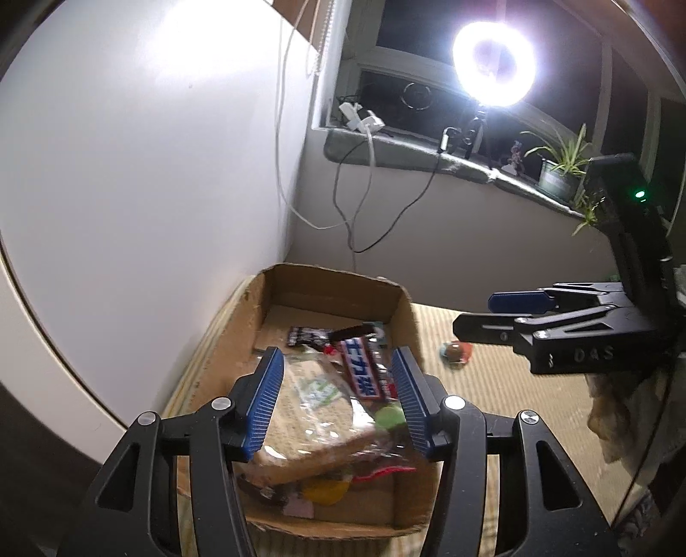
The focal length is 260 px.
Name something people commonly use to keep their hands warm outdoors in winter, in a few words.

A pair of gloves

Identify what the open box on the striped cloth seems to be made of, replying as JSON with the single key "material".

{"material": "cardboard"}

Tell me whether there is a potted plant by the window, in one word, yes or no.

Yes

The black packet at pixel (x=306, y=335) further away than the spot at pixel (x=308, y=424)? (yes/no)

yes

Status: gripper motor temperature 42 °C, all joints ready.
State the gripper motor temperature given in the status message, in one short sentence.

The gripper motor temperature is 42 °C.

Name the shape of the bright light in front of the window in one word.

Ring

